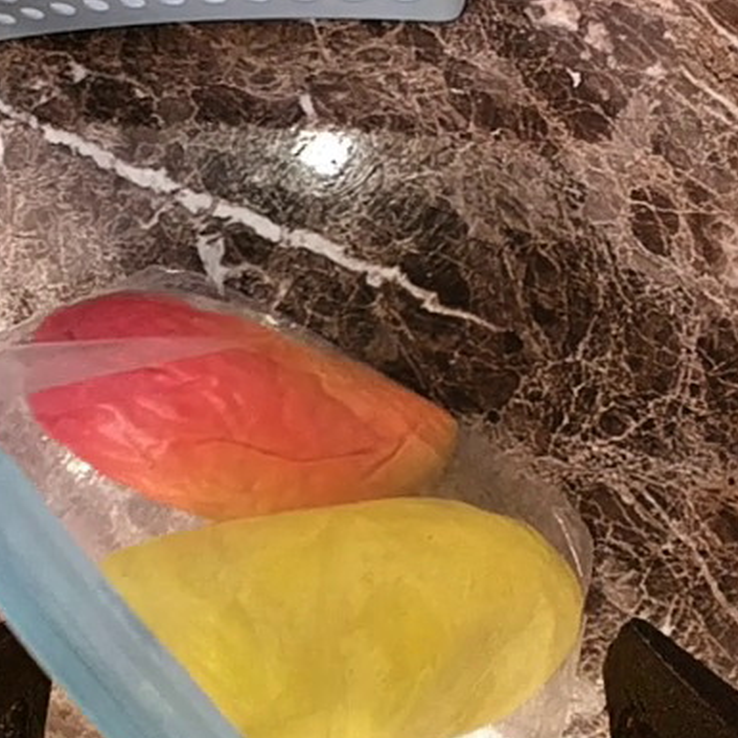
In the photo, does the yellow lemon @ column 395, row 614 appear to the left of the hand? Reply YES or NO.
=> NO
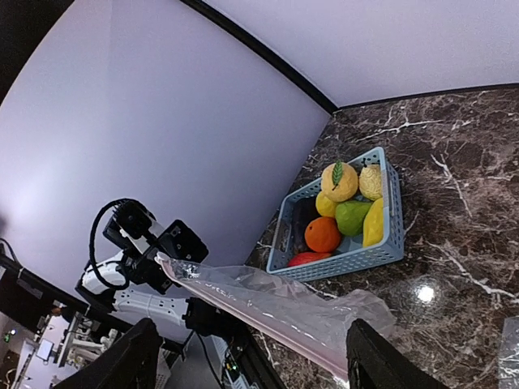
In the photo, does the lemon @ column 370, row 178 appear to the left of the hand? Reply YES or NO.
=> NO
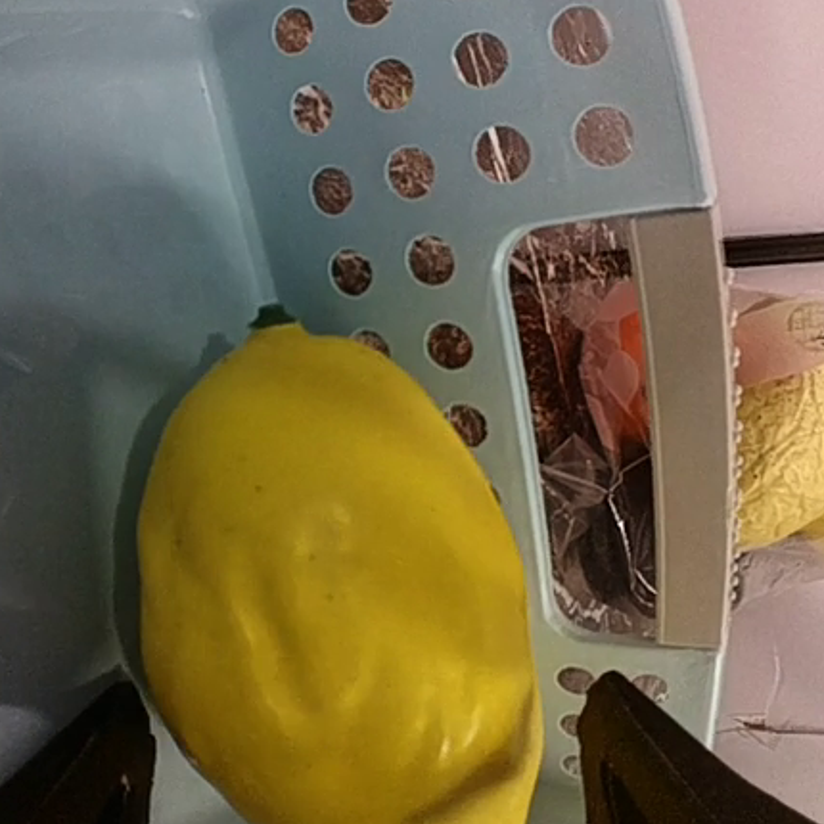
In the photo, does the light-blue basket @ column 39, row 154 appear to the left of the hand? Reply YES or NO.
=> YES
